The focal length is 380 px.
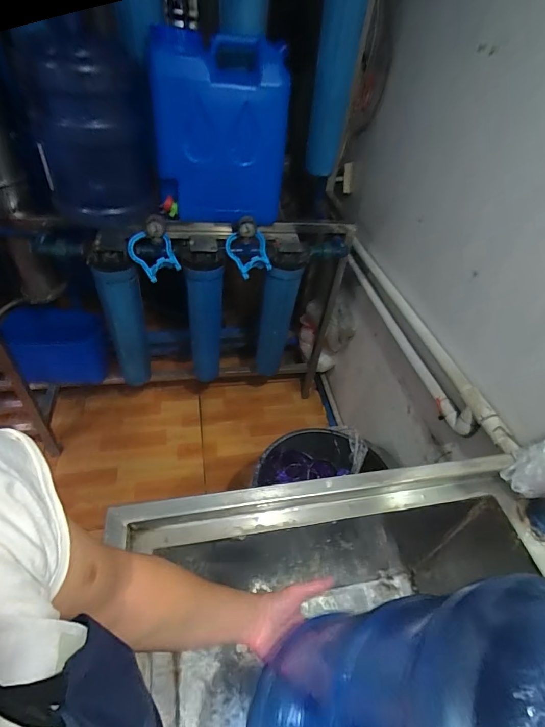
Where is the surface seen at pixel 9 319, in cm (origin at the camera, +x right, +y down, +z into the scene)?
(-86.5, -14.5, 125.9)

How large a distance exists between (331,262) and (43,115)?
929 mm

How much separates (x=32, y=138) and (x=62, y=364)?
2.531 feet

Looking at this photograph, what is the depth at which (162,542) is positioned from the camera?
19.52 inches

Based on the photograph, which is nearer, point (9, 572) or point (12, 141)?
point (9, 572)

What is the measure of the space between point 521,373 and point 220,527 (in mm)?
625

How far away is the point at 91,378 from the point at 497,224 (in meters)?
1.376

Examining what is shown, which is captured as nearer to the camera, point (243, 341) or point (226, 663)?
point (226, 663)

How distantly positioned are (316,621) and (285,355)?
1360 mm

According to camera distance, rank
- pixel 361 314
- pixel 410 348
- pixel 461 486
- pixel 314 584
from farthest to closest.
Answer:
pixel 361 314 → pixel 410 348 → pixel 461 486 → pixel 314 584

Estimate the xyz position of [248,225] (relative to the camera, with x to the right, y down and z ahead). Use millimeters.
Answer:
(-65, -375, 1044)

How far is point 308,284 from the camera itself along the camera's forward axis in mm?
1519

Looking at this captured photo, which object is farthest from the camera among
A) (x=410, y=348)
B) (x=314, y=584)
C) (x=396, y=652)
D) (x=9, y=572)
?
(x=410, y=348)

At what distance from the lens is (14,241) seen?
1.091 metres

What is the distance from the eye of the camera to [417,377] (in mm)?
1066

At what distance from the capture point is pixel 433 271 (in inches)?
40.05

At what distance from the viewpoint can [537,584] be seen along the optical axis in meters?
0.295

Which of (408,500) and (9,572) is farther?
(408,500)

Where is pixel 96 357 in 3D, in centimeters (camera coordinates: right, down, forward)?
(-65.8, -2.2, 142.7)

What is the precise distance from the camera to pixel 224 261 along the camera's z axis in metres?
1.048

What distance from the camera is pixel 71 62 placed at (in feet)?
2.532

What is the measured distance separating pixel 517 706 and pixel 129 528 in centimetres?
42.3

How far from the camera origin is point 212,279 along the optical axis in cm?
108.4
